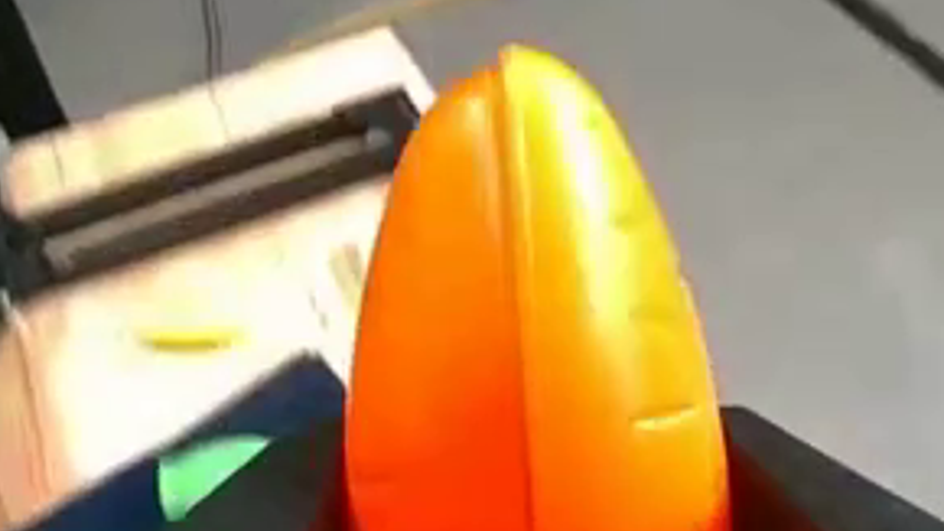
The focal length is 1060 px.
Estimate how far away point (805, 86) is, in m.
2.18
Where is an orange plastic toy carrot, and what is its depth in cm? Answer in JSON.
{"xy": [538, 444], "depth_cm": 8.1}
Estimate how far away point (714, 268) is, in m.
1.85
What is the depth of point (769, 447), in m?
0.10
